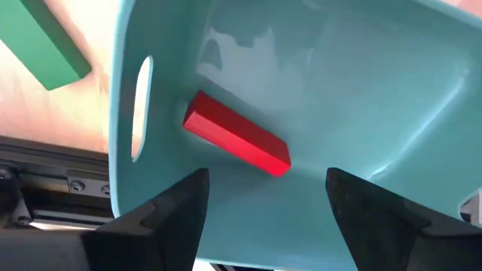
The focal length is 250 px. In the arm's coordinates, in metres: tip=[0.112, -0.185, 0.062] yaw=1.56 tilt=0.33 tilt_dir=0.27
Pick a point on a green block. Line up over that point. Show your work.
Green block: at (34, 36)
Going straight down, the gripper lands at: (248, 102)
Error right in the image: about -0.111 m
Error up in the image: about 0.049 m
Image right, in the arm's axes = (cos(yaw), sin(yaw)) = (cos(1.56), sin(1.56)) = (0.011, 1.000)
Image up, in the arm's axes = (-sin(yaw), cos(yaw)) = (-1.000, 0.011)
Move = error right * image right + error up * image up = -0.111 * (0.011, 1.000) + 0.049 * (-1.000, 0.011) = (-0.050, -0.110) m
Target = tip + move = (0.112, -0.185) + (-0.050, -0.110) = (0.062, -0.295) m
Distance to move = sqrt((-0.050)^2 + (-0.110)^2) = 0.121 m
Lined up to begin with (within 0.02 m)? 0.121 >= 0.02, so no
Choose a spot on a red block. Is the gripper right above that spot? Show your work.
Red block: at (213, 121)
Going straight down, the gripper lands at: (248, 102)
Error right in the image: about -0.024 m
Error up in the image: about 0.001 m
Image right, in the arm's axes = (cos(yaw), sin(yaw)) = (cos(1.56), sin(1.56)) = (0.011, 1.000)
Image up, in the arm's axes = (-sin(yaw), cos(yaw)) = (-1.000, 0.011)
Move = error right * image right + error up * image up = -0.024 * (0.011, 1.000) + 0.001 * (-1.000, 0.011) = (-0.001, -0.024) m
Target = tip + move = (0.112, -0.185) + (-0.001, -0.024) = (0.111, -0.209) m
Distance to move = sqrt((-0.001)^2 + (-0.024)^2) = 0.024 m
Lined up (within 0.02 m)? 0.024 >= 0.02, so no
